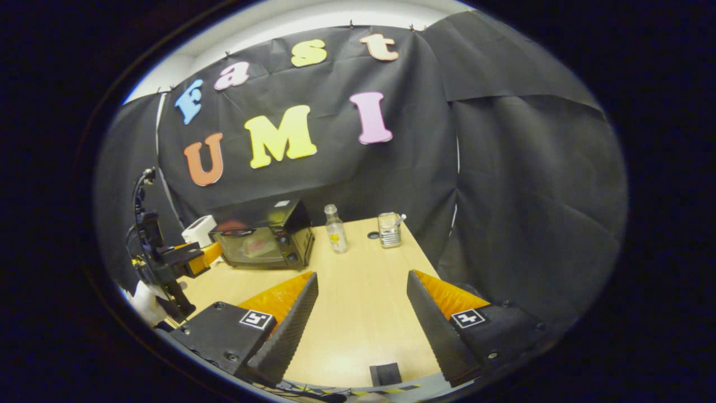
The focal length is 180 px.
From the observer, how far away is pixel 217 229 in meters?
0.522

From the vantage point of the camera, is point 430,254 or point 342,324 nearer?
point 342,324

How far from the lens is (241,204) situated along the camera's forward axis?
2.638ft

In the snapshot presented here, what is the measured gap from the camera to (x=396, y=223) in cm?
58.4

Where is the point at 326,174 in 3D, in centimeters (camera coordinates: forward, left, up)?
(86.2, 16.3, 17.7)

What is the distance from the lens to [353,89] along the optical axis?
73.5 centimetres

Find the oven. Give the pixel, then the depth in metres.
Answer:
(263, 235), 0.507 metres

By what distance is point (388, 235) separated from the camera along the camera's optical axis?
24.09 inches

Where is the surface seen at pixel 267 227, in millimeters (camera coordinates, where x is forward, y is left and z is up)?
(489, 278, -72)

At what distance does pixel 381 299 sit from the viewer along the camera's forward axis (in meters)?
0.402

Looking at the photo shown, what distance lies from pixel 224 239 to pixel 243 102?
824 millimetres

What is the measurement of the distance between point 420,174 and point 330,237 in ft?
1.972

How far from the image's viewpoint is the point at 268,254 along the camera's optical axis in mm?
550

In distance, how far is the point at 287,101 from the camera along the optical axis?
0.719 meters

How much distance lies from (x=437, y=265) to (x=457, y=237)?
1.058 ft

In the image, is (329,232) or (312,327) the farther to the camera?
(329,232)

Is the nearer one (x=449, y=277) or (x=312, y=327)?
(x=312, y=327)

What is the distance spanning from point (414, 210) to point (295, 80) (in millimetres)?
1053
